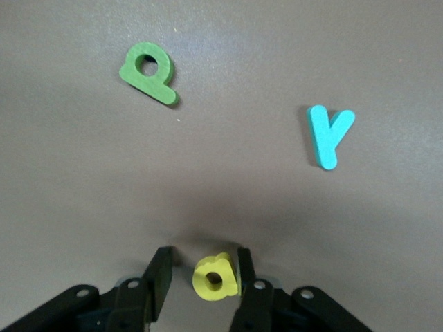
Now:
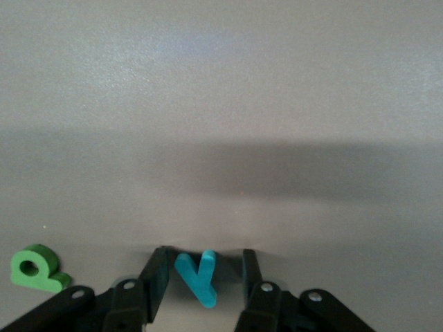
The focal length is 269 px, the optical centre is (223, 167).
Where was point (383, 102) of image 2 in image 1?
out of view
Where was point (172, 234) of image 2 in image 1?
[312, 83]
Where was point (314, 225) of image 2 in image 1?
out of view
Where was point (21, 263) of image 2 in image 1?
[138, 57]
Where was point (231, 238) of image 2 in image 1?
[369, 107]
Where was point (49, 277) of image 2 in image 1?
[164, 83]
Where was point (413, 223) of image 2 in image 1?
out of view
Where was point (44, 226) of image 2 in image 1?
[176, 29]
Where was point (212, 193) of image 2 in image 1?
[371, 52]
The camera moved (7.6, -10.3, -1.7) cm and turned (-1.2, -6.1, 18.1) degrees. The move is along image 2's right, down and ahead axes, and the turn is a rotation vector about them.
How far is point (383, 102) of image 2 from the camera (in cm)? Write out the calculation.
In image 1: out of view, so can't triangulate
Depth ~ 13.6 cm
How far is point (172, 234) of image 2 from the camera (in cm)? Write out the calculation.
In image 1: (312, 83)
Lens distortion: small
Without the rotation = (312, 83) rotated by (1.2, 6.1, -18.1) degrees = (312, 44)
Disparity in y = 44 - 234 = -190 px
Pixels from centre = 44 - 167 = -123 px
Depth = (focal length * move down - pixels from centre * move ahead) / disparity = (269 * (-10.3) - (-123) * (-1.7)) / (-190) = (-2770.7 - 209.1) / (-190) = -2979.8 / (-190) = 15.7 cm
